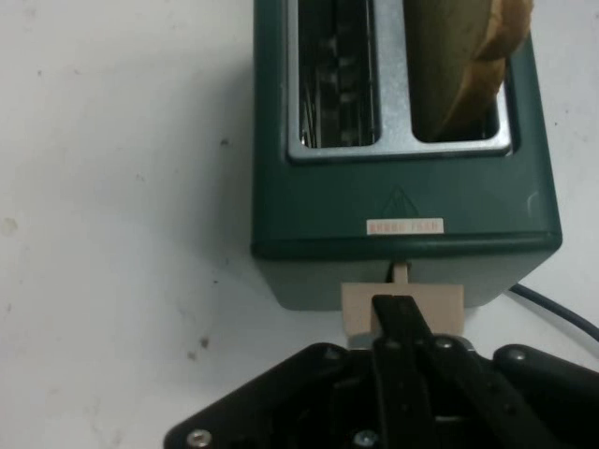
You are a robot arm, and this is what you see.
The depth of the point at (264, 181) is 244 millimetres.
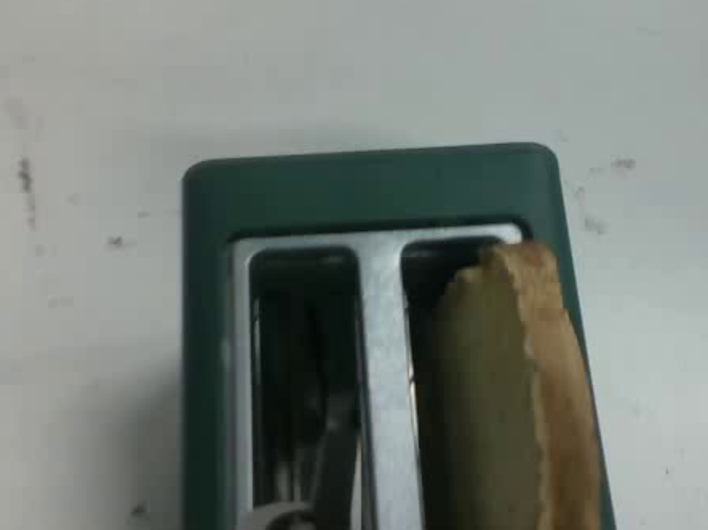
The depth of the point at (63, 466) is 451 millimetres.
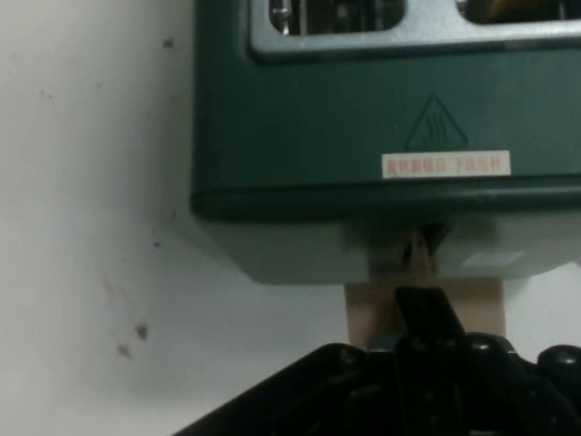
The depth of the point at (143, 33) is 355 millimetres.
